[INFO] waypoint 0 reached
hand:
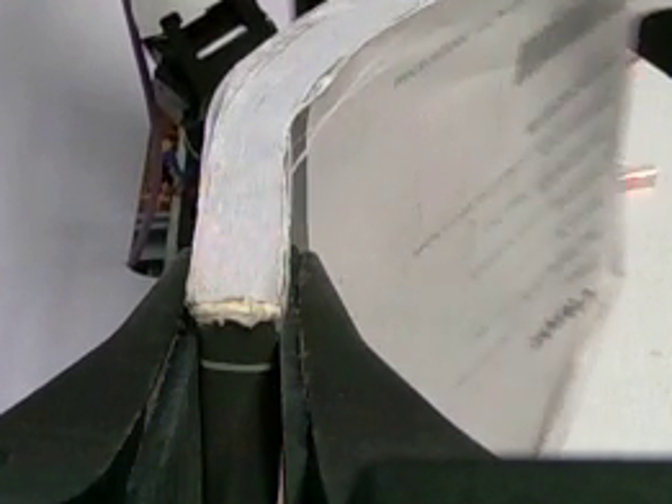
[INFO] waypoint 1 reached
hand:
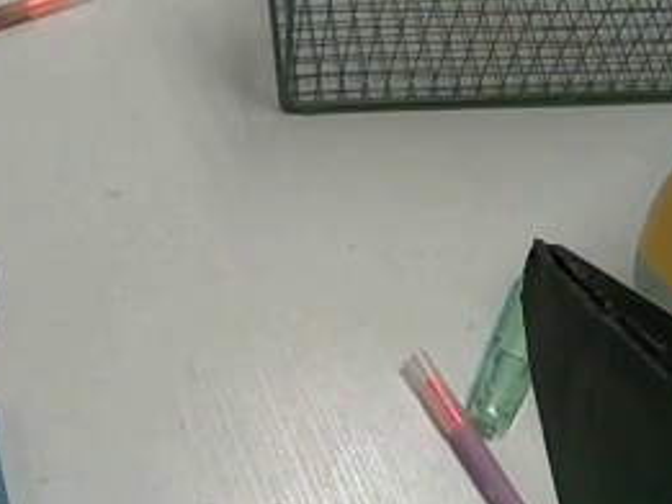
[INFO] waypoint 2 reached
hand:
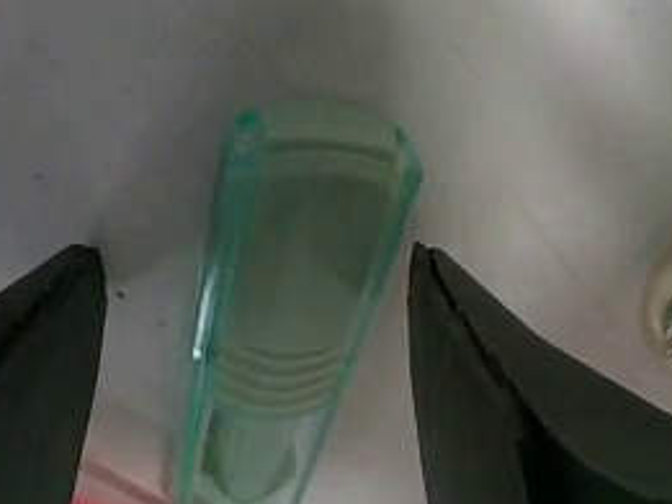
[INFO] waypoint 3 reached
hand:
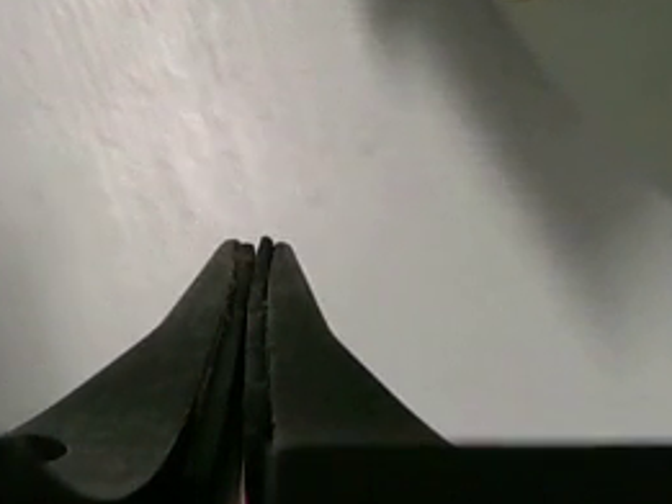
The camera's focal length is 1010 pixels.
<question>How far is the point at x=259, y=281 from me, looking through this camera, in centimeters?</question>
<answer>About 13.1 cm</answer>
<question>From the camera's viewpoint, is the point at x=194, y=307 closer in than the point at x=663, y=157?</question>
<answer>Yes</answer>
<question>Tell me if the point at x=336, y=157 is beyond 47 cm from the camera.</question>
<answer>No</answer>
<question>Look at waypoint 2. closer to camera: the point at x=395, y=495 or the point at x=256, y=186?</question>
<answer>The point at x=256, y=186</answer>
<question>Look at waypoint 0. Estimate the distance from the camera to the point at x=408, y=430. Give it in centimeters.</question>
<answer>About 8.4 cm</answer>
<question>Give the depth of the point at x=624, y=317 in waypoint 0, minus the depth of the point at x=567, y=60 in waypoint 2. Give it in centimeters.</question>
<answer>52.0 cm</answer>
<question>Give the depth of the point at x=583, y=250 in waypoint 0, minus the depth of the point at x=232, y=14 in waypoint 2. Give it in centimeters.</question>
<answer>11.4 cm</answer>
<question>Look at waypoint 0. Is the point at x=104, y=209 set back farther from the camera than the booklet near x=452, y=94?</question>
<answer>Yes</answer>
